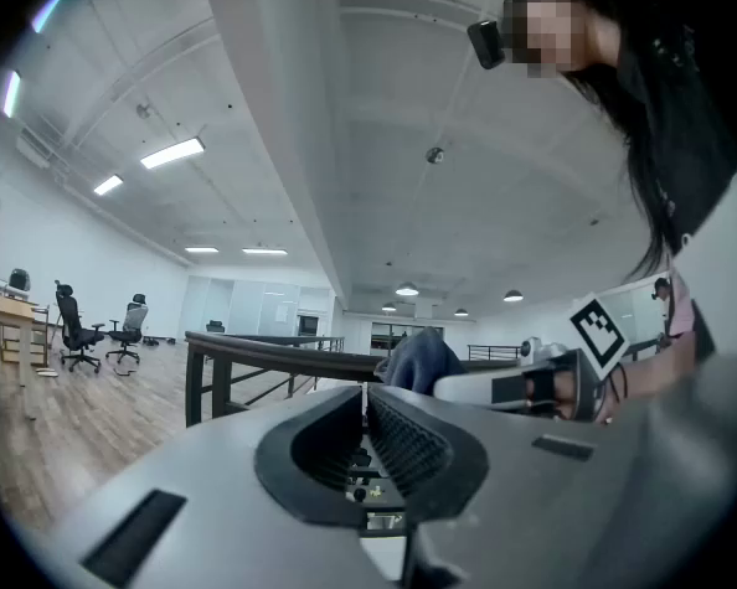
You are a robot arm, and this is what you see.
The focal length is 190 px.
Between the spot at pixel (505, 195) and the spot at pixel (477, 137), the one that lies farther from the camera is the spot at pixel (505, 195).
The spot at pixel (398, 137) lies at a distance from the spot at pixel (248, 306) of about 19.0 feet.
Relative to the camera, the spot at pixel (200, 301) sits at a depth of 16.6 feet.
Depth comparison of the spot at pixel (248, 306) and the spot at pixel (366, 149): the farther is the spot at pixel (248, 306).
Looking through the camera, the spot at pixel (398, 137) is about 7.0 feet away.
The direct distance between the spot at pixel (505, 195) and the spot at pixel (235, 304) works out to 24.2 feet.
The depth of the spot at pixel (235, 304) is 17.0 feet.
